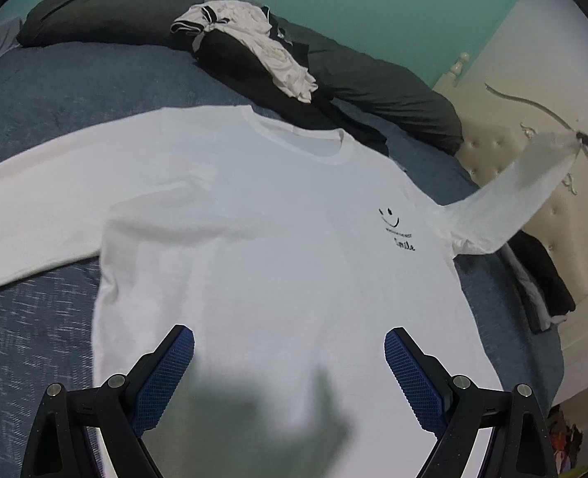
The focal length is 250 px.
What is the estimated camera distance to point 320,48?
2.158 feet

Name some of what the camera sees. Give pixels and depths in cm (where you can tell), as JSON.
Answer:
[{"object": "long grey pillow", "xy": [370, 84], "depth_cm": 71.8}, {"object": "white long-sleeved shirt", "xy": [255, 237], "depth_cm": 22.1}, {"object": "blue bedspread", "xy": [40, 97]}]

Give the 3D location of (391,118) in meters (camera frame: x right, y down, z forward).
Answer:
(0.354, -0.442, 0.802)

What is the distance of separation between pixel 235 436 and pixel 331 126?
20.19 inches

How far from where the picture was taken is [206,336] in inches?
6.01

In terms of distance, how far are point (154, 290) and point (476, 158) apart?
3.905ft

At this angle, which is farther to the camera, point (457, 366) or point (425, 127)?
point (425, 127)

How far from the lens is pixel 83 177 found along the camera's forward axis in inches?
6.45

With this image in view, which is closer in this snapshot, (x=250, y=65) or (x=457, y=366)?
(x=457, y=366)

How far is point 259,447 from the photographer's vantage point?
4.83 inches

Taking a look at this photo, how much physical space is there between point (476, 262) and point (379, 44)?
98.7 cm

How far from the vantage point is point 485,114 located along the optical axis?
78.1cm

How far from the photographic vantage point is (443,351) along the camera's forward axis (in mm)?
255

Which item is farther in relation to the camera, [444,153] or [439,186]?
[444,153]

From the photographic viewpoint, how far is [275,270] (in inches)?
8.33

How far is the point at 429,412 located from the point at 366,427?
14.1cm

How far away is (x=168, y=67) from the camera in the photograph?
0.387 meters

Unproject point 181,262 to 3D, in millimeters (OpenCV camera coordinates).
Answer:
(-82, 17, 171)
